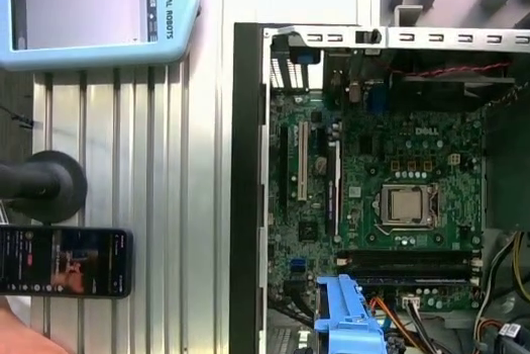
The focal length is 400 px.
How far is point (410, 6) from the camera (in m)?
0.42
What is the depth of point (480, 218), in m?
0.45
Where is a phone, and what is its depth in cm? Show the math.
Location: (45, 261)
Edges: (64, 296), (66, 227)
Size in pixels = √((66 - 64)² + (296 - 227)²) = 69 px
Physical size ≈ 7.8 cm
Depth = focal length · physical size / size in pixels = 400 · 7.8 / 69 = 45.2 cm
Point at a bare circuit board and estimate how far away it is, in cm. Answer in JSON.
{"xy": [364, 182], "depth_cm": 44.8}
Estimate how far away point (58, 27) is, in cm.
43.5
